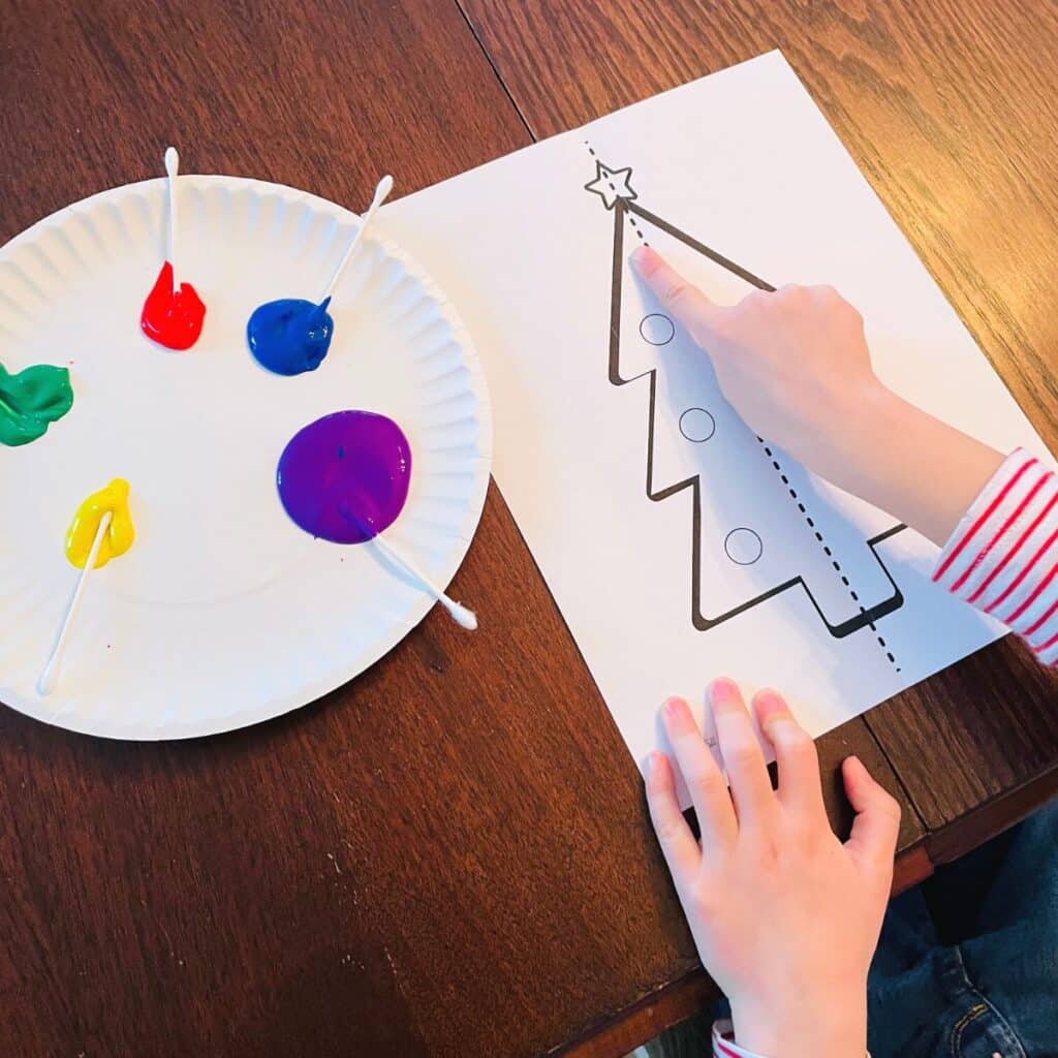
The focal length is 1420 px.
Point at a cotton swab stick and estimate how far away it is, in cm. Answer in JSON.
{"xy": [69, 617], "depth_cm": 54.2}
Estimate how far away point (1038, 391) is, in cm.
60.4
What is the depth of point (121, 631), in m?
0.546
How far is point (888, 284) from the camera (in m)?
0.616
